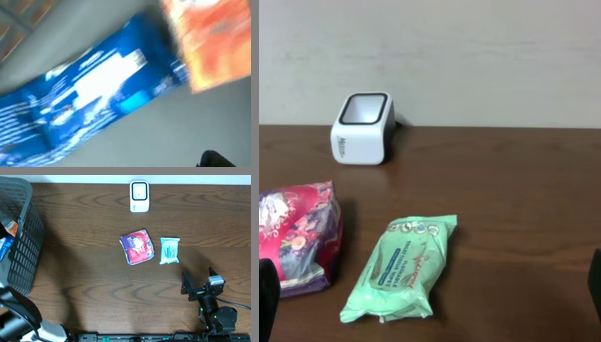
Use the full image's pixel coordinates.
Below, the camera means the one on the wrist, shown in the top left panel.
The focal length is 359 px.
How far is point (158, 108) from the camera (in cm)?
25.4
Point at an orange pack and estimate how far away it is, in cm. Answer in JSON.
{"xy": [218, 26], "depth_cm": 22.9}
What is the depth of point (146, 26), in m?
0.25
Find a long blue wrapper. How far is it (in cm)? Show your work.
Pixel: (54, 103)
Edge pixels: (30, 82), (67, 153)
Size in pixels = √((67 - 30)² + (153 - 82)²) = 80 px
True size ≈ 5.7 cm
Distance = focal length · true size / size in pixels = 359 · 5.7 / 80 = 25.6 cm
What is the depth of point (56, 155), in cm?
25.5
